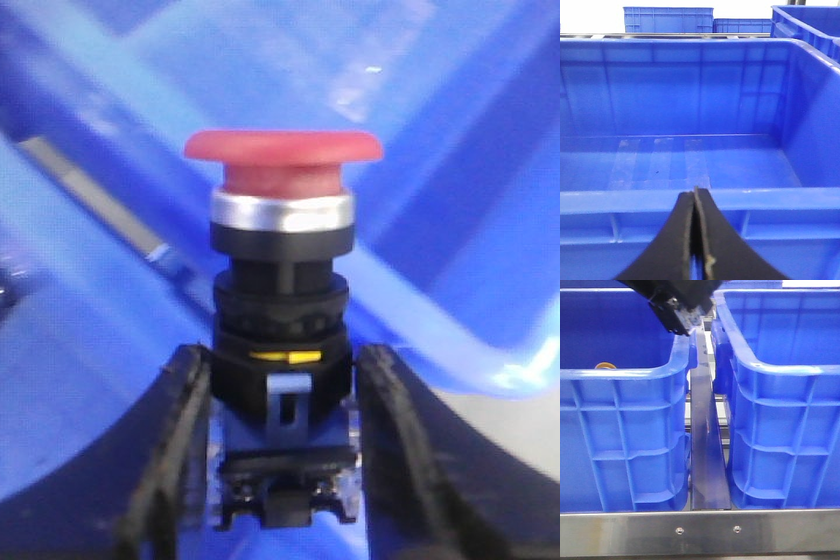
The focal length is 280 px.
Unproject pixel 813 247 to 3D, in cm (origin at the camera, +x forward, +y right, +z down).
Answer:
(19.3, 7.5, 7.0)

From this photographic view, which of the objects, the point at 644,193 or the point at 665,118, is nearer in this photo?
the point at 644,193

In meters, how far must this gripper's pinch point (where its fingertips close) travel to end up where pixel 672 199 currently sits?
0.034

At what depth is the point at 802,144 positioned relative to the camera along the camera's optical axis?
374 mm

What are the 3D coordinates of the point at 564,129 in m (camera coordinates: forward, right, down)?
(0.446, -0.212, -0.016)

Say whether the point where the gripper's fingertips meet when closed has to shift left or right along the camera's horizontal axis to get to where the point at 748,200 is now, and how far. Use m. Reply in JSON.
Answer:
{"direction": "right", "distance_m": 0.028}

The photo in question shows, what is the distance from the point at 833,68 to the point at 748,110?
157 mm

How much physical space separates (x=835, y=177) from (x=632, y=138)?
29.6cm

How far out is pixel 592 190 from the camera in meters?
0.362

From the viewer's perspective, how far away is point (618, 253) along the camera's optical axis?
0.179 metres

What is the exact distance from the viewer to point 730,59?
40.2cm

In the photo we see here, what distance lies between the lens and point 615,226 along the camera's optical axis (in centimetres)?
16.1

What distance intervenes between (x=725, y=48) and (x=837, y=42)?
15.0 centimetres

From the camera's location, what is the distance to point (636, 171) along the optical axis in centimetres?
39.3

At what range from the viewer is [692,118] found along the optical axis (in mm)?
449

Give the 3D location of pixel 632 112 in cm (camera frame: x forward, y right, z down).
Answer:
(43.6, -10.4, -4.3)

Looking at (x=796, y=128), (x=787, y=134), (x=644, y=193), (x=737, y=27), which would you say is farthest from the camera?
(x=737, y=27)

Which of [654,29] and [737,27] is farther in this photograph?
[737,27]

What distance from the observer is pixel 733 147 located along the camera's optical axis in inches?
17.48

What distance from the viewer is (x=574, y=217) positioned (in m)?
0.157

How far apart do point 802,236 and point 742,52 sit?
284 millimetres

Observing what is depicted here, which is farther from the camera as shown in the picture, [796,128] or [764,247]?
[796,128]

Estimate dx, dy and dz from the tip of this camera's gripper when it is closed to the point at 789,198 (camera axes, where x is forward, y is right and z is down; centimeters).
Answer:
(3.9, 5.1, 0.2)

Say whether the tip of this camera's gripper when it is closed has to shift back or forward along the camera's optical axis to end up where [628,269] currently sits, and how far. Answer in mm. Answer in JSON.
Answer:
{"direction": "back", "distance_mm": 52}

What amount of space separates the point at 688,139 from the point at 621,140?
4.14 inches

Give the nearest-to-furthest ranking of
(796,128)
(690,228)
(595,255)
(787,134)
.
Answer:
1. (690,228)
2. (595,255)
3. (796,128)
4. (787,134)

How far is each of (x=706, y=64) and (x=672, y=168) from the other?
0.509 feet
